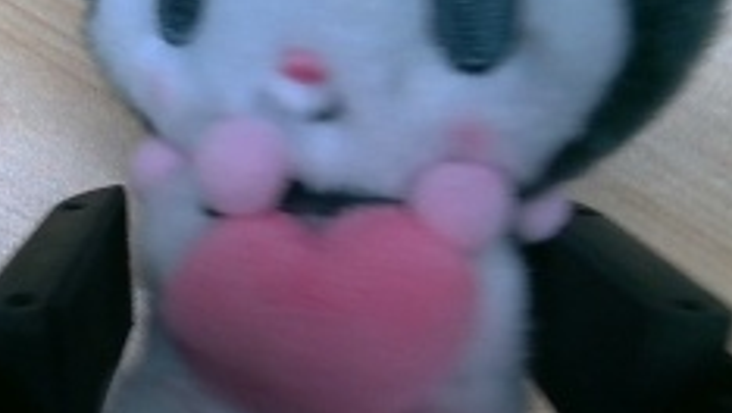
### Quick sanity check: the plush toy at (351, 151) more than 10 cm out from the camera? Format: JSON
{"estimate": false}

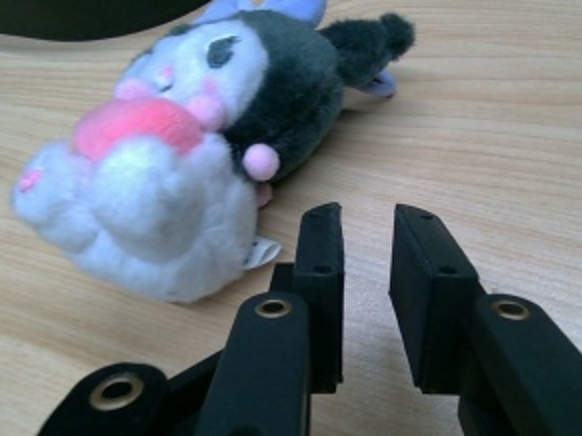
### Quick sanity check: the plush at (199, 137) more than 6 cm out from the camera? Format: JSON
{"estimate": true}

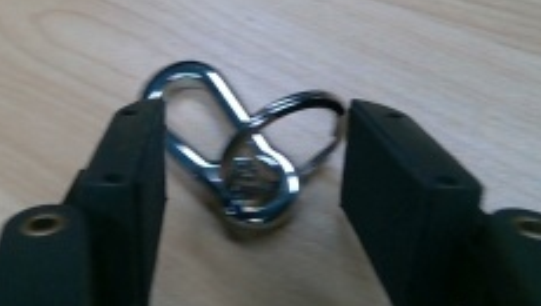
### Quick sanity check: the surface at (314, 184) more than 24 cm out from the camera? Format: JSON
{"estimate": false}

